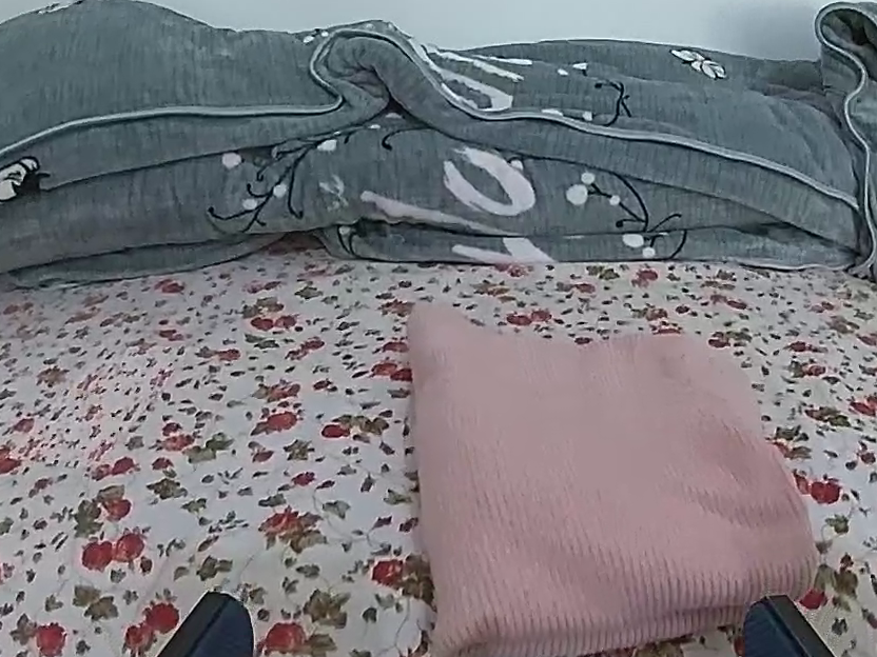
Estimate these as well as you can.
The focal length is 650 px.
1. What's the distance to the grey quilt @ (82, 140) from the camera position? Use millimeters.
Roughly 506 mm.
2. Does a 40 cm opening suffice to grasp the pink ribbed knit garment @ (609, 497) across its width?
Yes.
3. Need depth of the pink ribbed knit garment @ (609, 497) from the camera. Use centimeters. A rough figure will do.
Roughly 30 cm.
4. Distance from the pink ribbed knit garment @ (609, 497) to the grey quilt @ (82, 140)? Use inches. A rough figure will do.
Roughly 24 in.
